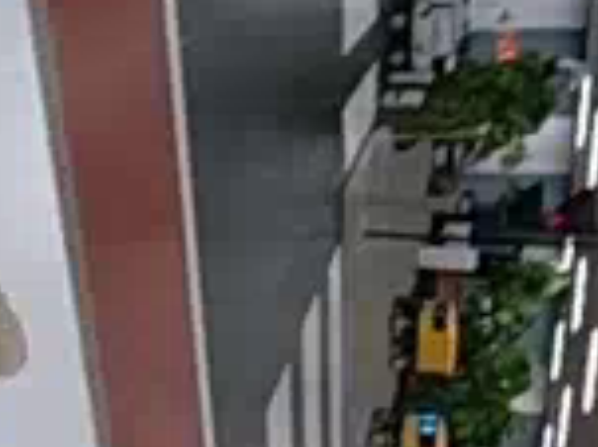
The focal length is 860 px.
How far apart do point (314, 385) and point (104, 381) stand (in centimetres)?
352.1

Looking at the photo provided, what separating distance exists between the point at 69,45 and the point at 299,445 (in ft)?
12.621

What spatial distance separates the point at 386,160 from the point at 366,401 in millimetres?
2401

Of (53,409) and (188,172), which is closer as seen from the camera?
(53,409)

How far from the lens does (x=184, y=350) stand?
334.1cm

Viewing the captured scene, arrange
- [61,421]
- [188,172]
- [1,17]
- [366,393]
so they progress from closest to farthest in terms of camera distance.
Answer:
[1,17], [61,421], [188,172], [366,393]

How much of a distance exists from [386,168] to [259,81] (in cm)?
451.0

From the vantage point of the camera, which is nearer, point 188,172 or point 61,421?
point 61,421

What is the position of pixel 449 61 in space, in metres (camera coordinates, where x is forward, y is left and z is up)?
(9.597, -1.577, 1.726)

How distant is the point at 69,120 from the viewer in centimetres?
232.3

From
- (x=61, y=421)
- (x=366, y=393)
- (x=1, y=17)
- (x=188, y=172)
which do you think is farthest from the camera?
(x=366, y=393)

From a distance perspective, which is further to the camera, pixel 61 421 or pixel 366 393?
pixel 366 393

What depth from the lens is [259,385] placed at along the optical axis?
4526 millimetres

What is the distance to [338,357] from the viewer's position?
684.7 cm

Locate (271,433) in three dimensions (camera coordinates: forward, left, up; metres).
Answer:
(4.848, 0.167, -1.203)

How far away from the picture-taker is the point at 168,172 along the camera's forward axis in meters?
3.111

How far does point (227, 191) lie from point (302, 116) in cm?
154.7

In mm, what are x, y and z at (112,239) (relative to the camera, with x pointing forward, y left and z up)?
(2644, 586, -51)

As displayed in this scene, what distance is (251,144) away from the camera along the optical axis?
4.195 m

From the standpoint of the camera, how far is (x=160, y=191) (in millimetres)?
3026

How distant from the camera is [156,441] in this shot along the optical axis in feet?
10.087

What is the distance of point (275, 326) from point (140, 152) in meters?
2.160

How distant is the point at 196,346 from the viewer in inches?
137.28
